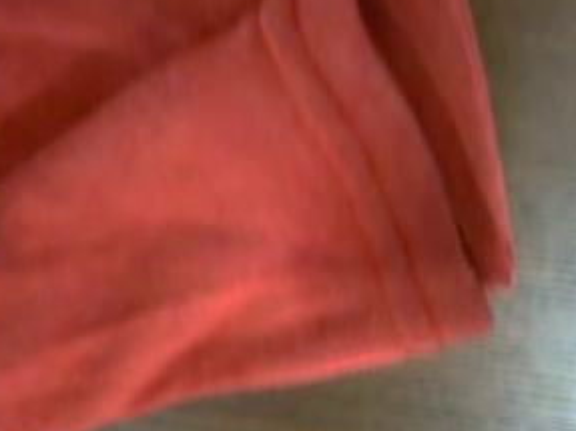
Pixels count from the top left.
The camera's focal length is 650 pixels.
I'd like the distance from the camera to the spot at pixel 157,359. 13.5 cm
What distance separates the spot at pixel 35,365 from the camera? 14.0 cm
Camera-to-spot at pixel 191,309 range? 12.9 cm
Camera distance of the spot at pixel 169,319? 13.1 cm
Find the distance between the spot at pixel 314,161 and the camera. 11.7 cm
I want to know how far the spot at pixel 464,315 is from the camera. 12.4 cm
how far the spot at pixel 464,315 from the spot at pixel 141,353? 6.6 cm
